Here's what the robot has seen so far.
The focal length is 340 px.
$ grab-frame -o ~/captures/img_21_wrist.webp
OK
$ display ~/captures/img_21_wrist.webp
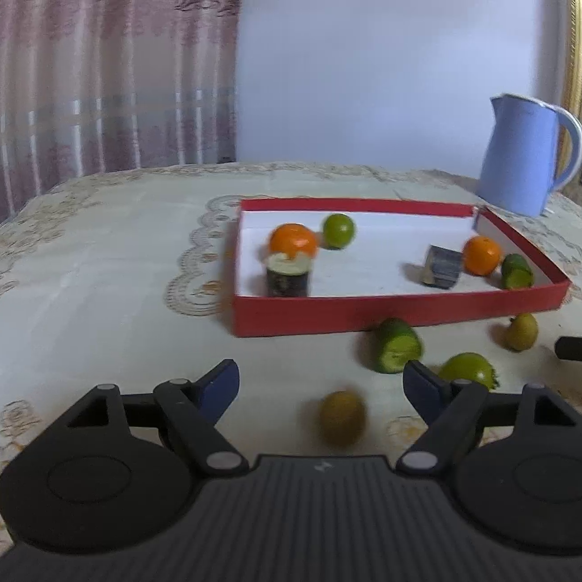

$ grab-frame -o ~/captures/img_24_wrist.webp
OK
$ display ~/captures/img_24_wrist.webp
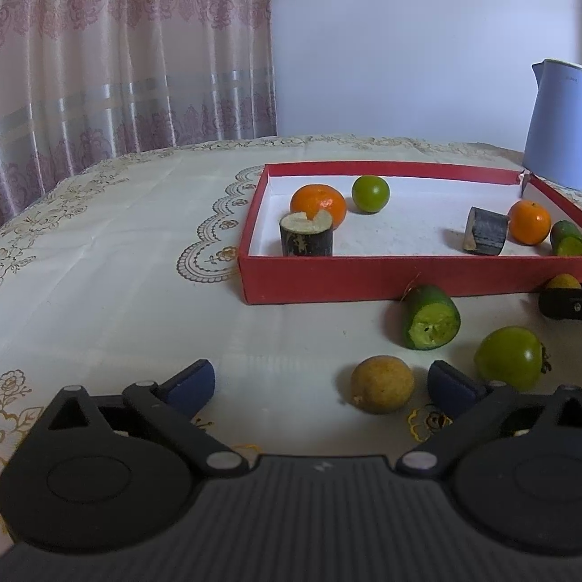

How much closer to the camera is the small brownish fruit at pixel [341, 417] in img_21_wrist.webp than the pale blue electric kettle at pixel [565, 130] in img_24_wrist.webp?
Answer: 25.3 cm
